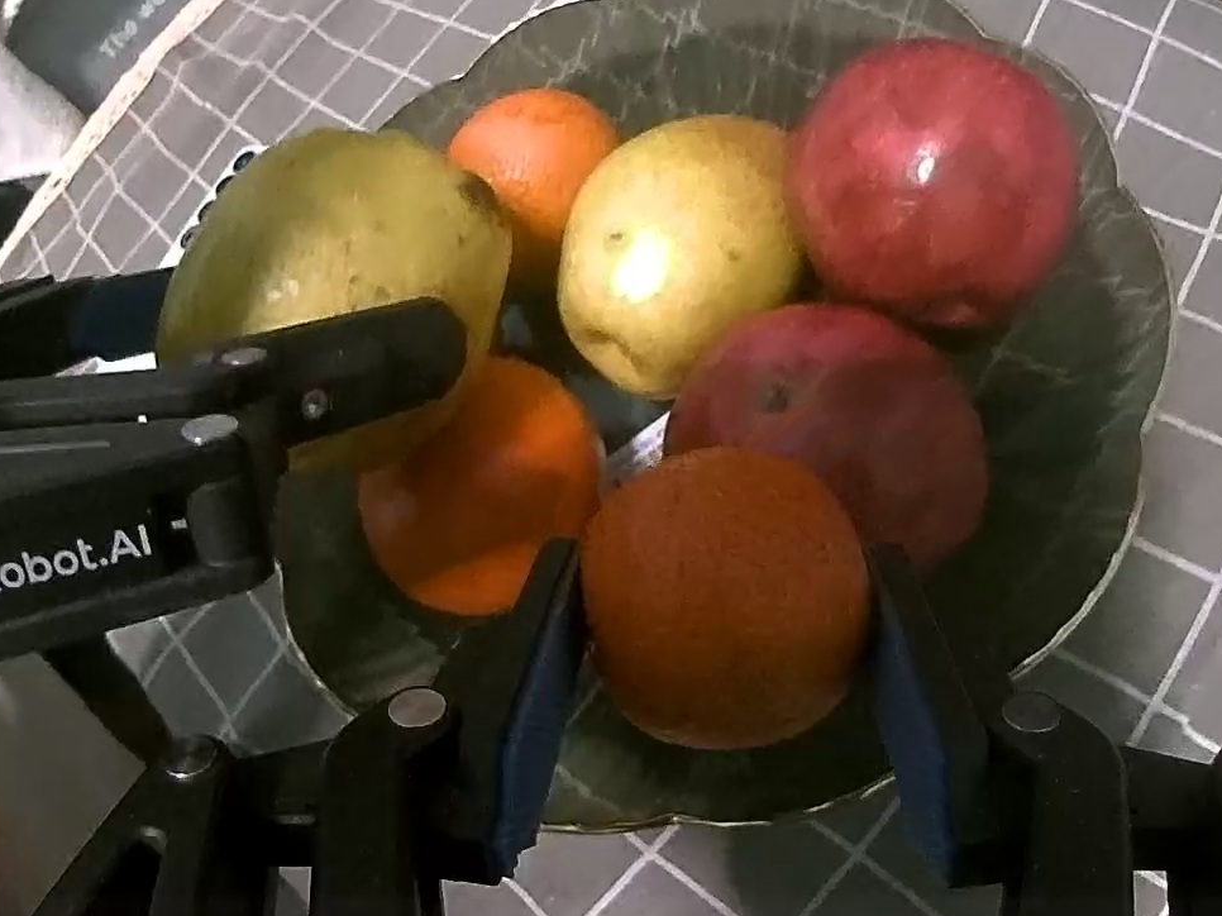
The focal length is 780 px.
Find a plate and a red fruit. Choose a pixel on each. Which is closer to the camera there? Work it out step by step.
Plate: pixel (1065, 387), depth ≈ 18.2 cm
Red fruit: pixel (833, 387), depth ≈ 14.6 cm
Compare the depths: 14.6 < 18.2
Answer: red fruit
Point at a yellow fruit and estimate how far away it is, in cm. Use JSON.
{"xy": [334, 222], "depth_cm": 12.8}
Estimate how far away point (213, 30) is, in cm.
35.4
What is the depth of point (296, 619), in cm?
16.6
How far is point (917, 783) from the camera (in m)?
0.076
